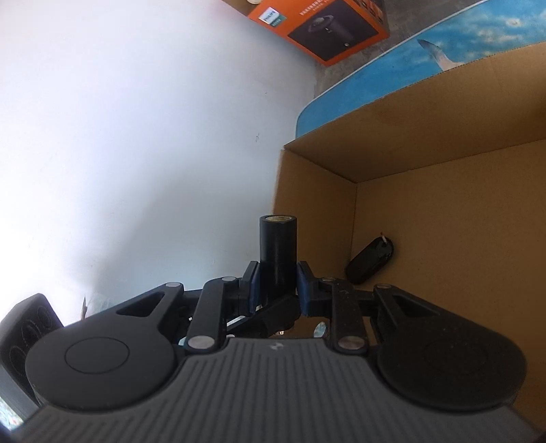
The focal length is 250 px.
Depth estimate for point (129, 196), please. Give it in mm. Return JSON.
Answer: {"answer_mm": 721}
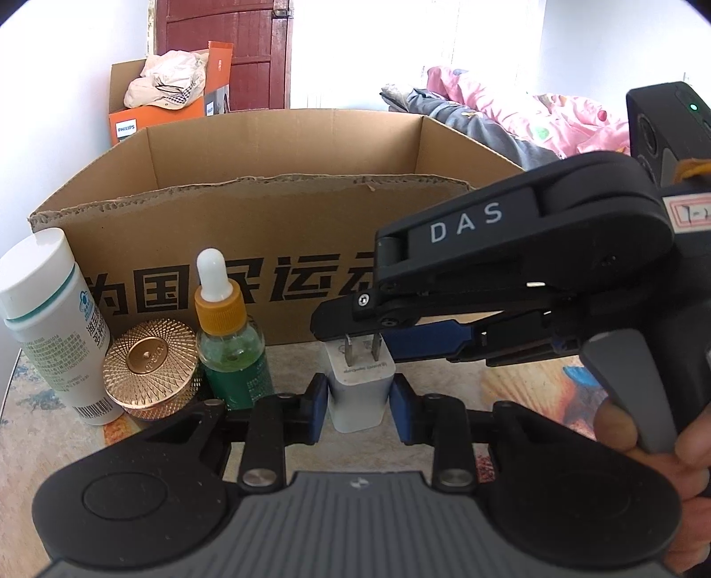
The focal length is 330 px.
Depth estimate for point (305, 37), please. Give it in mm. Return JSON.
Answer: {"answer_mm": 1475}
